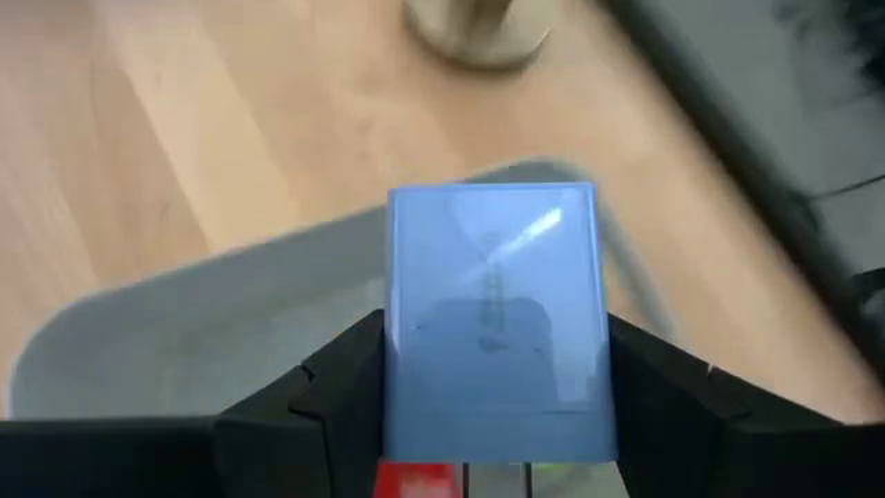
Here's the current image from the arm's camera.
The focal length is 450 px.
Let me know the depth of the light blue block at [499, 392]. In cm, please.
Looks like 8.0 cm.
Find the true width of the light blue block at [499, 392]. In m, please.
0.041 m wide.
